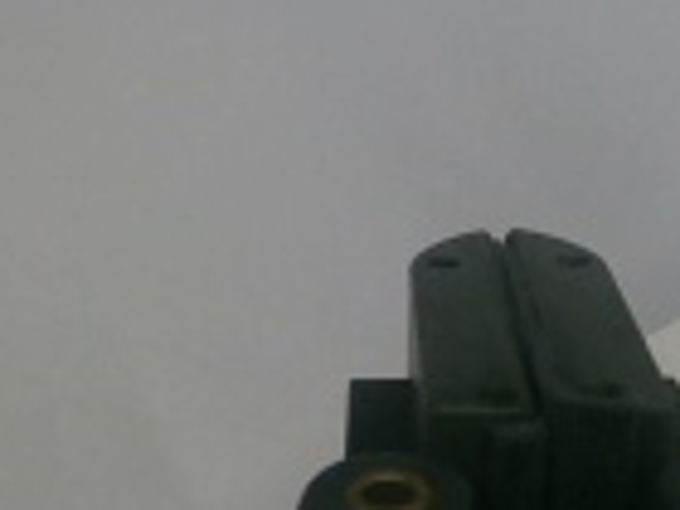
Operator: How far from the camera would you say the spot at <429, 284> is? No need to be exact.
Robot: About 0.10 m
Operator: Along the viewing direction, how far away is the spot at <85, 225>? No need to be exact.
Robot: About 0.22 m
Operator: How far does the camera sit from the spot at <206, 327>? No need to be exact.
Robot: About 0.21 m
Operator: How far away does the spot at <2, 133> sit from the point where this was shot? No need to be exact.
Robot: About 0.24 m
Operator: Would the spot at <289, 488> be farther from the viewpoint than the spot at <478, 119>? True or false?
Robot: False
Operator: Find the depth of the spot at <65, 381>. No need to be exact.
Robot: About 0.21 m
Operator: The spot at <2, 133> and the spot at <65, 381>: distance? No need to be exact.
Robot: About 0.06 m
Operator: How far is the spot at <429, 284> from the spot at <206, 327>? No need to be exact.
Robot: About 0.12 m
